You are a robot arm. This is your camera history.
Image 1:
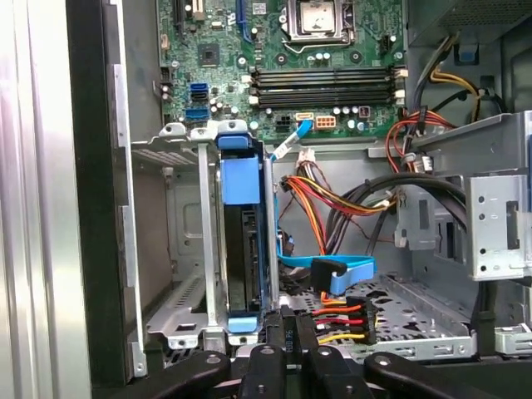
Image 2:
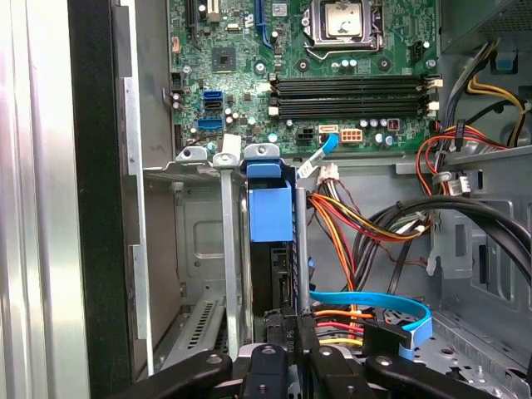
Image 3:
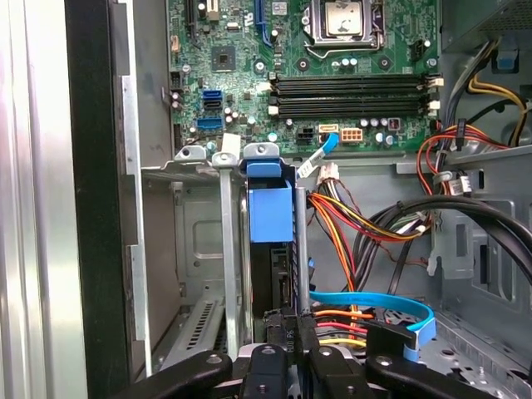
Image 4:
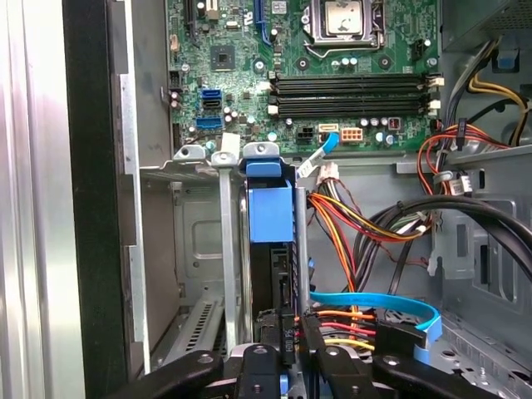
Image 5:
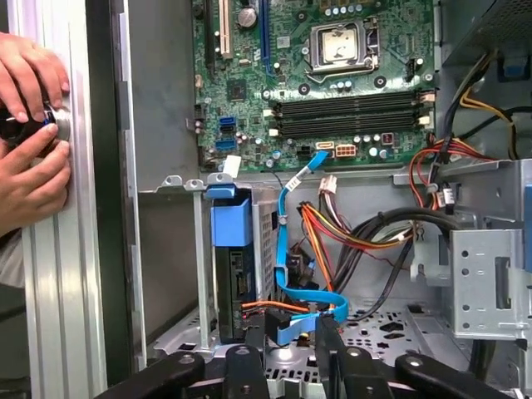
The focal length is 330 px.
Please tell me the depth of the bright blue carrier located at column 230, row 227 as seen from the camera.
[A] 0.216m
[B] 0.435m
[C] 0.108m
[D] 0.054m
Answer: [A]
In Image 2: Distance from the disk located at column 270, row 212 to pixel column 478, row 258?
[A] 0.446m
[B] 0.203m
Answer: [B]
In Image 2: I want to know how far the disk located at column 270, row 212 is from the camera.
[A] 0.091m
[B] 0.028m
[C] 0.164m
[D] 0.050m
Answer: [C]
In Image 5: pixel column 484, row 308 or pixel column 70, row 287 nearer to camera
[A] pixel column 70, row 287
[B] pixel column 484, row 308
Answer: [B]
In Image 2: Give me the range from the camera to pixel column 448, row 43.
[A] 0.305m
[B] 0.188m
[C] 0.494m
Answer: [A]
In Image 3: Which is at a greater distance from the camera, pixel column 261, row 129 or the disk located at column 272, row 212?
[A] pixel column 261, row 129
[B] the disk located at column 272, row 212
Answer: [A]
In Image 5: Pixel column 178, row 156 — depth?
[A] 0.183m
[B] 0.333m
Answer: [B]
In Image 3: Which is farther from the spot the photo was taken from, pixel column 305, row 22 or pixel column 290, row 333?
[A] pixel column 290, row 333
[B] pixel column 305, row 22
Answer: [B]
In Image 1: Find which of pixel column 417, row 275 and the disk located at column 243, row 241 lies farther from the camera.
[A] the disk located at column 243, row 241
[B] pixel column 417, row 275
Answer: [B]
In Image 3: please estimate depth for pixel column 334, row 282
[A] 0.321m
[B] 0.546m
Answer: [A]
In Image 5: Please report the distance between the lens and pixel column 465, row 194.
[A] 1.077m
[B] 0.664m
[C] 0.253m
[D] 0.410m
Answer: [C]
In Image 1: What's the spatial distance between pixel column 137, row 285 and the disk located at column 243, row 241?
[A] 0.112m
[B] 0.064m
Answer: [B]
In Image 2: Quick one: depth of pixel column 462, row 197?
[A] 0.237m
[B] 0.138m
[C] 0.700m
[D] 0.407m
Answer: [A]
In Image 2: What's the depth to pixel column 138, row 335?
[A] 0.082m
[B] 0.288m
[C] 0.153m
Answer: [C]
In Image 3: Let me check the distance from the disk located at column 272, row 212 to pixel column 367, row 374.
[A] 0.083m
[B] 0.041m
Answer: [A]
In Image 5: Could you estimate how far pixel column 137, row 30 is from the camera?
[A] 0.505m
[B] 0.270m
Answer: [B]
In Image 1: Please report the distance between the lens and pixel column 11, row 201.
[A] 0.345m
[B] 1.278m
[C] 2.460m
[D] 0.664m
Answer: [A]
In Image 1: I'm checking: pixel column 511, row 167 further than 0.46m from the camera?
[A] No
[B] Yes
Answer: [A]
